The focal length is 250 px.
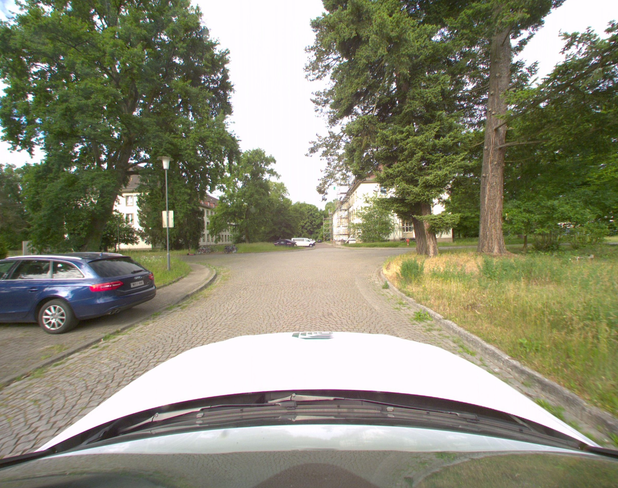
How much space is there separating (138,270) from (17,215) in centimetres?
8621

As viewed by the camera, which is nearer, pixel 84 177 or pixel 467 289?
pixel 467 289

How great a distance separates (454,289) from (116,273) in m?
7.17

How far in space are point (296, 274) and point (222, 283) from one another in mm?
3080

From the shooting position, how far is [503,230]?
11.5 m

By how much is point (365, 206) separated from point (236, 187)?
31.0m

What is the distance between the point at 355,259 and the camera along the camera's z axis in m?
17.7

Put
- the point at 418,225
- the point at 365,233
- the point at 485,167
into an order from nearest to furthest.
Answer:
the point at 485,167, the point at 418,225, the point at 365,233

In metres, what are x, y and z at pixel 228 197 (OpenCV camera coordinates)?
(-17.23, -9.89, 53.67)

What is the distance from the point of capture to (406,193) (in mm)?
11946

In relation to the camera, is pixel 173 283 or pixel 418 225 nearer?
pixel 173 283

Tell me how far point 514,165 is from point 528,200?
3.83 m

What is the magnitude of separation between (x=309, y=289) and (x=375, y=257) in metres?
13.0

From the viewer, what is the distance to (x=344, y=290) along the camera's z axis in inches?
294

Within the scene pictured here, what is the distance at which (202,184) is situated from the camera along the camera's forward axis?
2796 cm

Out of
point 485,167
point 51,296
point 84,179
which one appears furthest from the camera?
point 84,179

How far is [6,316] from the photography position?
4.82m

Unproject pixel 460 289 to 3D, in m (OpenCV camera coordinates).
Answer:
(3.41, 1.01, 5.67)

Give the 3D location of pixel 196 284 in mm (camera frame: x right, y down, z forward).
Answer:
(-4122, 1459, 9289)

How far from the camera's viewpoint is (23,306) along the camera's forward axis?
187 inches

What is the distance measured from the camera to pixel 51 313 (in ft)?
15.4

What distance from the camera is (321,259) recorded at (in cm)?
1905

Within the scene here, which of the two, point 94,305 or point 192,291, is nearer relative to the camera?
point 94,305
